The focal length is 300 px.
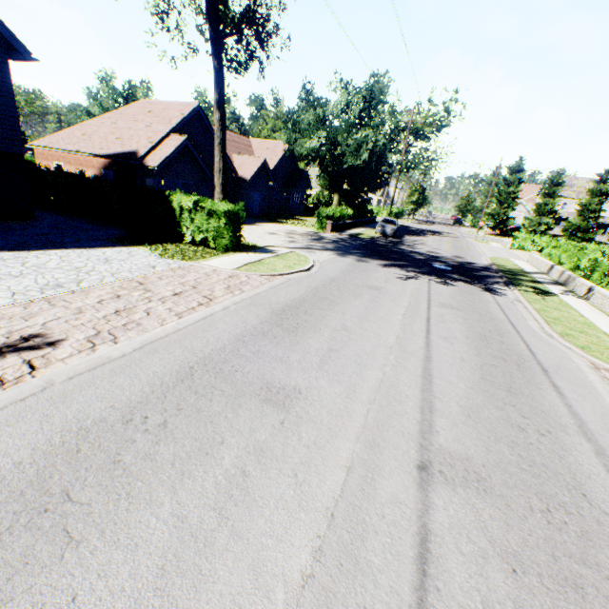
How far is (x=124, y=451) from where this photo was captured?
3.74m

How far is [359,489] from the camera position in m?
3.72

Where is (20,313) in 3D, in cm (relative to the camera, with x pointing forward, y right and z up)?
(646, -602, -19)

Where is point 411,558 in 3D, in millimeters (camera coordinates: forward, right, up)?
(3076, 1081, -2562)

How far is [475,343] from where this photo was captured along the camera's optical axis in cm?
835

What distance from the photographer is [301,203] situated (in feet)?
131

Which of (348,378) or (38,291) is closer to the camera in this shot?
(348,378)

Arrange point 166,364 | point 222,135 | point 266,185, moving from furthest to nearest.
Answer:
point 266,185, point 222,135, point 166,364

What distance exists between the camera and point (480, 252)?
90.6ft

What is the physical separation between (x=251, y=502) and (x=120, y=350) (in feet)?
12.8

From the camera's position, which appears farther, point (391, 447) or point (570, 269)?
point (570, 269)

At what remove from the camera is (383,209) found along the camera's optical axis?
56.9 m

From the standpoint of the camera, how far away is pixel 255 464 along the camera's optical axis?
3.83m

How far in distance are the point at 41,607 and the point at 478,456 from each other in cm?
507

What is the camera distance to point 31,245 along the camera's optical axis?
1117cm

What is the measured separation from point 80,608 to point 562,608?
4226 millimetres

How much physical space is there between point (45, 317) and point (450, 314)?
11.2 m

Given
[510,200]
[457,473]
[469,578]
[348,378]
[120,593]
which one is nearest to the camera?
[120,593]

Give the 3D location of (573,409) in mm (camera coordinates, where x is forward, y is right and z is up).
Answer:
(5965, 5266, -2060)

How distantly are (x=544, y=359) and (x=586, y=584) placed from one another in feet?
20.3

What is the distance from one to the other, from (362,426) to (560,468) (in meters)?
2.93

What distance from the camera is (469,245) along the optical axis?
31875 mm

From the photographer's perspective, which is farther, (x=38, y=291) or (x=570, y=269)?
(x=570, y=269)
